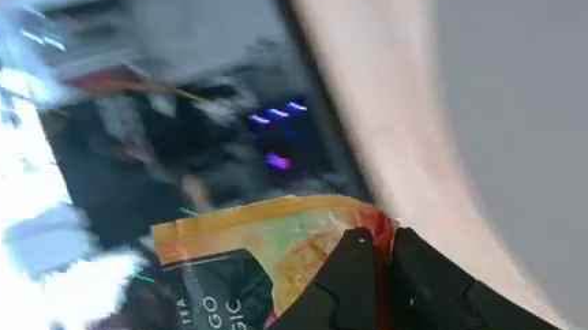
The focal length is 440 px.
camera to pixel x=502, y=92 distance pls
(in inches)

10.4 inches

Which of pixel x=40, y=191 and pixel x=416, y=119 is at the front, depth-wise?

Pixel x=416, y=119

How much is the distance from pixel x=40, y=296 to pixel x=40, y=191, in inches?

17.5 inches

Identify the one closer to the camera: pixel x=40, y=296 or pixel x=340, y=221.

Pixel x=340, y=221

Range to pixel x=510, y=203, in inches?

11.6 inches

